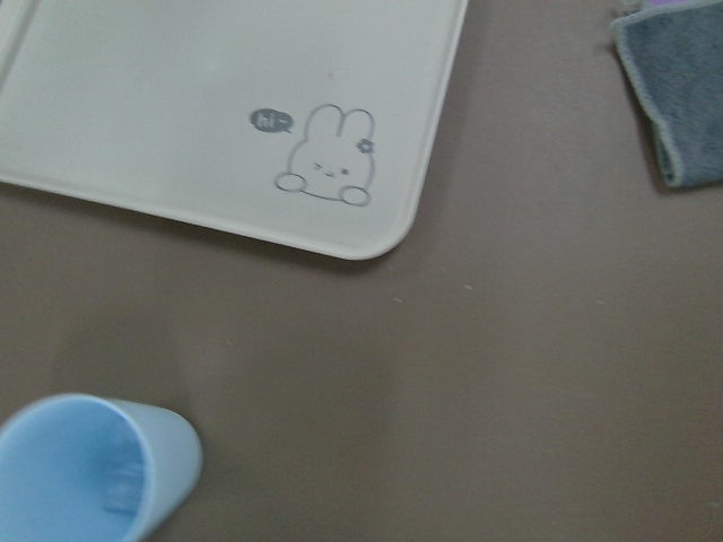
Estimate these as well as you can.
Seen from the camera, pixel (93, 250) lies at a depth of 315 millimetres.
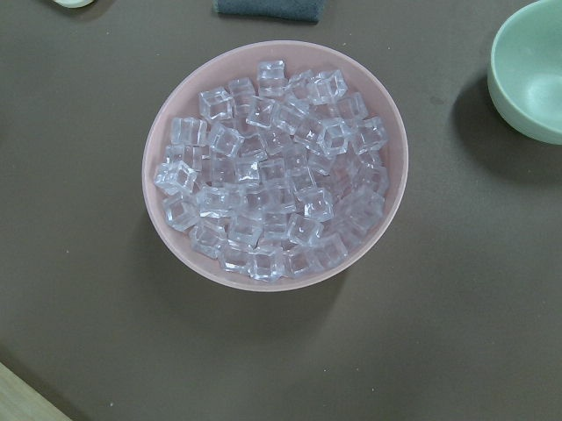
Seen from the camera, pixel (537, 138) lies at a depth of 342 millimetres.
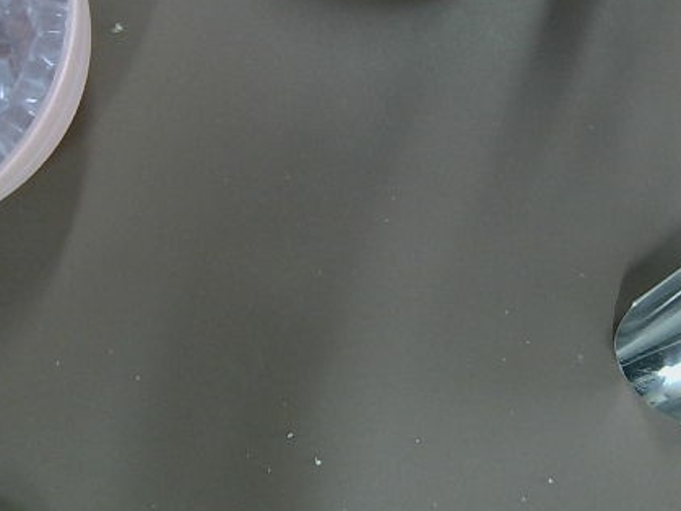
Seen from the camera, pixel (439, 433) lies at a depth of 382 millimetres.
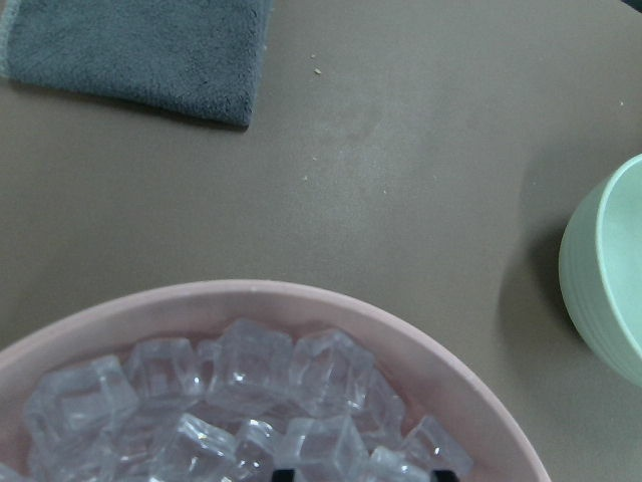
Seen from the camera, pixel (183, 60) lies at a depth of 241 millimetres.
